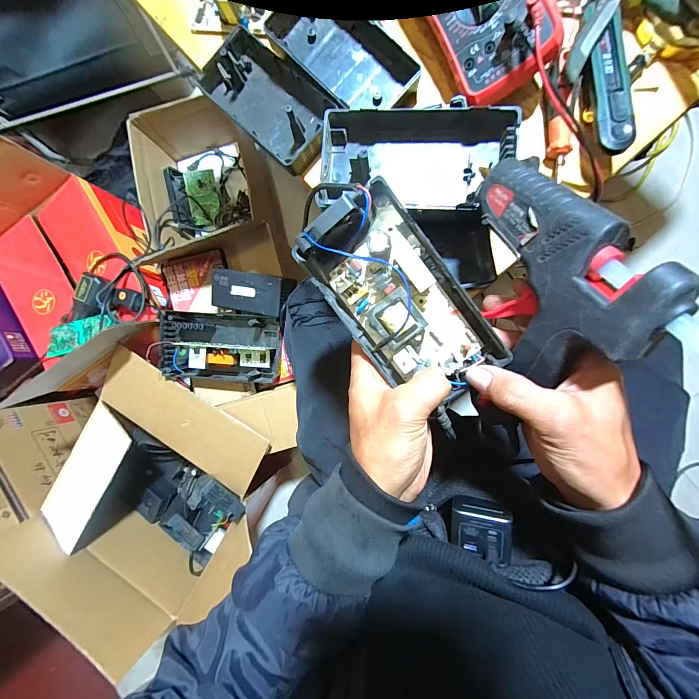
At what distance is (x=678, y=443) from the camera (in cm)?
45.3

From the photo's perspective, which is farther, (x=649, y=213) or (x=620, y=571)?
(x=649, y=213)

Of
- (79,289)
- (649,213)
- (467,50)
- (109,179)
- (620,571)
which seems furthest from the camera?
(109,179)

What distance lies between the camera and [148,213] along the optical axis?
2.691 feet

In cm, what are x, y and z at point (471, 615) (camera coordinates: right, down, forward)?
(8.7, 19.0, 24.5)

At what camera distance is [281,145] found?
37.9 cm

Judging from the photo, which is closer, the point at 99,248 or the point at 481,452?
the point at 481,452

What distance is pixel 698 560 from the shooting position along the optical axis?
8.47 inches

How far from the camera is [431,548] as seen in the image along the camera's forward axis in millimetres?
312

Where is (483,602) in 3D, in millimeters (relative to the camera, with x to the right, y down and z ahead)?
(100, 189, 257)

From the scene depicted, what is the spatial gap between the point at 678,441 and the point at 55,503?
1.097m

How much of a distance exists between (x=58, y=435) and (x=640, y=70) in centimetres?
125.3

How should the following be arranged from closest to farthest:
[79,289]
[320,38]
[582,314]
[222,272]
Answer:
1. [582,314]
2. [320,38]
3. [222,272]
4. [79,289]

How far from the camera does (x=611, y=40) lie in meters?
0.312

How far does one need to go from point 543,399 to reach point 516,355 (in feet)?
0.148

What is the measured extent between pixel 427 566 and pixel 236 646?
0.530 ft

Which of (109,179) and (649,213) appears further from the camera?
(109,179)

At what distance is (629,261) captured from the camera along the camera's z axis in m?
0.819

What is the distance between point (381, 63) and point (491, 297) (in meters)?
0.281

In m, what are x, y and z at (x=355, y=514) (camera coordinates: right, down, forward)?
(0.004, 0.114, 0.239)

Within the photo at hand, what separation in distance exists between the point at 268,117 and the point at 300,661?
19.85 inches

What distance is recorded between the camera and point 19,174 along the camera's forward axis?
68.5 centimetres

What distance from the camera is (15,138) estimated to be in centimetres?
88.1
